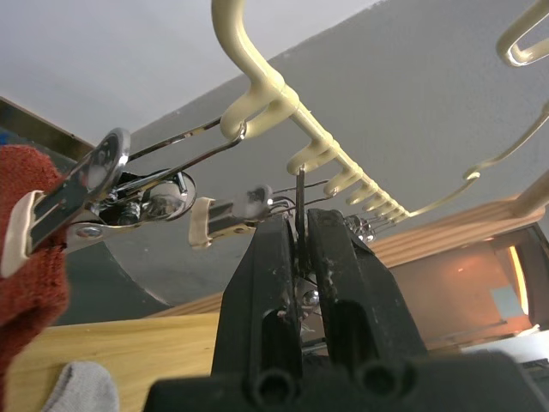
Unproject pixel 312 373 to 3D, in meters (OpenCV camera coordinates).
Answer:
(0.006, 0.028, 0.055)

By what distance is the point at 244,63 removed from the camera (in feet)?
0.360

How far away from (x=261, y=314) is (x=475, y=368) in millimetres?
36

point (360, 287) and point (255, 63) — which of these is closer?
point (360, 287)

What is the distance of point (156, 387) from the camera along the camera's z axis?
54 millimetres

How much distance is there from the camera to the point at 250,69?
0.365 feet

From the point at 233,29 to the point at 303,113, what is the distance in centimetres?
4.6

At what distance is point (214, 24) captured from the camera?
0.103m

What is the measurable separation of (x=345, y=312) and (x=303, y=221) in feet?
0.143

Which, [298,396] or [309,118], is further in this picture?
[309,118]

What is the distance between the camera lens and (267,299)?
0.067 meters

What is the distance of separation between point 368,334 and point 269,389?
2.0 cm

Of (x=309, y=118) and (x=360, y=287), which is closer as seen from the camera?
(x=360, y=287)

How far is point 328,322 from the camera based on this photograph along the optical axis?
66 mm

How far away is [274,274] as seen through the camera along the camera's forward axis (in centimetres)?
7.3

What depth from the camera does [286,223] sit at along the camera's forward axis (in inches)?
3.80

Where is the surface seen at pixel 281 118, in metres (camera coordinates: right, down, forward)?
(0.001, -0.031, 0.124)

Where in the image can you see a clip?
(64, 202)
